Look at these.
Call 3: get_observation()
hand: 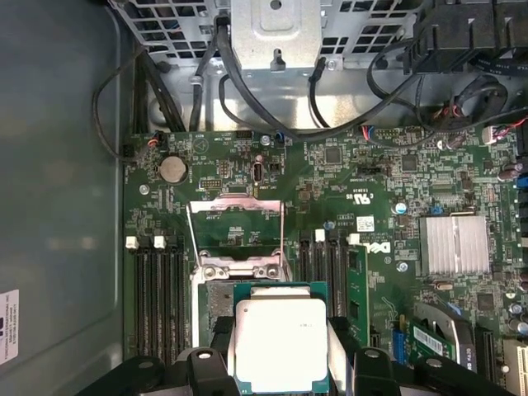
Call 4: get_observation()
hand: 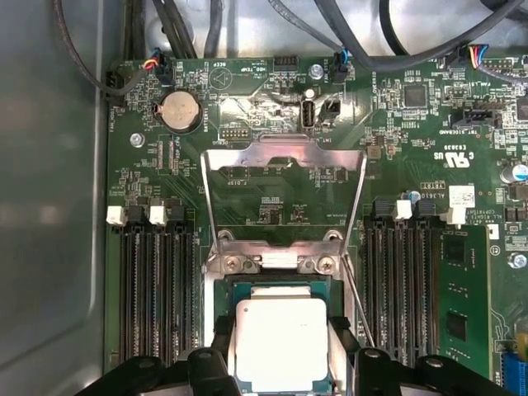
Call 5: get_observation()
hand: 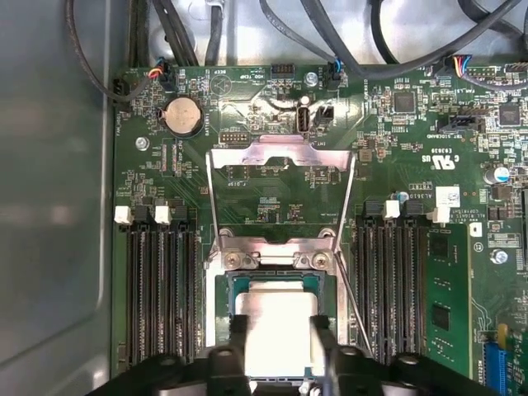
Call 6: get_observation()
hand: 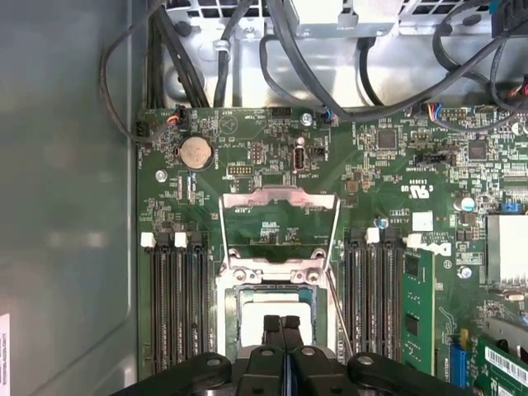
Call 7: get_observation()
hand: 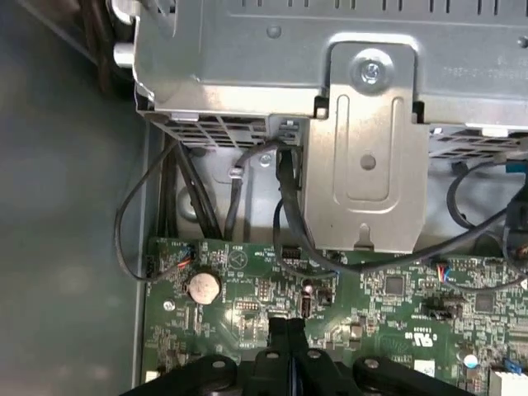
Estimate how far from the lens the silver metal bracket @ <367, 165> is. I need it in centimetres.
13.1
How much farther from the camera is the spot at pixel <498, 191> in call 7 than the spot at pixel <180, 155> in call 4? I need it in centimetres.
5.2
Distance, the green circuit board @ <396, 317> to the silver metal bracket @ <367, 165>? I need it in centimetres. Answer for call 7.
12.8
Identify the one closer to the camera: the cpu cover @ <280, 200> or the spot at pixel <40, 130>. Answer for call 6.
spot at pixel <40, 130>
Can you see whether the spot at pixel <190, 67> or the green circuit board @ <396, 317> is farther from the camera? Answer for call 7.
green circuit board @ <396, 317>
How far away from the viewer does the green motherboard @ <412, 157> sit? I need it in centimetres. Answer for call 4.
16.9
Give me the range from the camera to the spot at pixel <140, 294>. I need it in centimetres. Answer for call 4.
16.6
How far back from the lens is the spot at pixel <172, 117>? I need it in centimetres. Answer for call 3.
26.6
